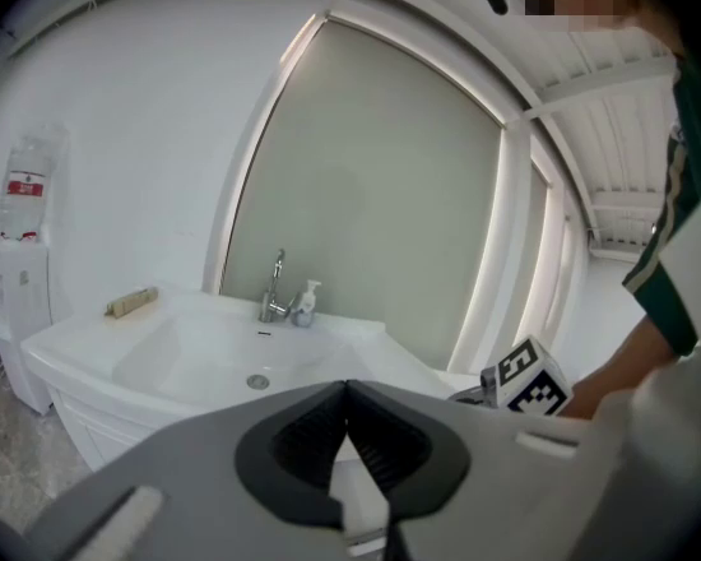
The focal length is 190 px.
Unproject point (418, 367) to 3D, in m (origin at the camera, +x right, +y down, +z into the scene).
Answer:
(0.230, 0.288, 0.587)

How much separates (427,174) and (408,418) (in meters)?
1.230

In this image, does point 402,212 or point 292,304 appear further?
point 402,212

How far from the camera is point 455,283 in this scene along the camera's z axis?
3.960 ft

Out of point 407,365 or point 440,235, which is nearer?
point 407,365

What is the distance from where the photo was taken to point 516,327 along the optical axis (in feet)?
5.212

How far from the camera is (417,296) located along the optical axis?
1103 millimetres

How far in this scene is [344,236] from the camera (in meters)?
0.900

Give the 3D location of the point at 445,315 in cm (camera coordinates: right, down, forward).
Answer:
(64.2, 23.1, 121.9)

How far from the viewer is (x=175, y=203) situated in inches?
20.01

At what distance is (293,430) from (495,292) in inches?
59.54

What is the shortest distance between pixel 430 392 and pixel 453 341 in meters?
0.998

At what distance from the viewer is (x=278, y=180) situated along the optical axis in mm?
765

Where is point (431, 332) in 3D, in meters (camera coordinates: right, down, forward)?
(0.537, 0.336, 1.197)

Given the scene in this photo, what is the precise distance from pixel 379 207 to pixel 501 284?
997 millimetres

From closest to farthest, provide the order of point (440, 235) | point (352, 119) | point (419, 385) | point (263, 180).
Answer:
point (419, 385), point (263, 180), point (352, 119), point (440, 235)

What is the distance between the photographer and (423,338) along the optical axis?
118.2cm

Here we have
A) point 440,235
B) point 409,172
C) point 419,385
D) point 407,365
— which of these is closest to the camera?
point 419,385

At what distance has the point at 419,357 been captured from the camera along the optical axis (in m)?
1.199

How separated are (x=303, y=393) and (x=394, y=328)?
3.478ft

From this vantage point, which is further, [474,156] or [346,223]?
[474,156]

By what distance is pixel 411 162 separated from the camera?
95.9 centimetres

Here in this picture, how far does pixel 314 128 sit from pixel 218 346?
99.9cm
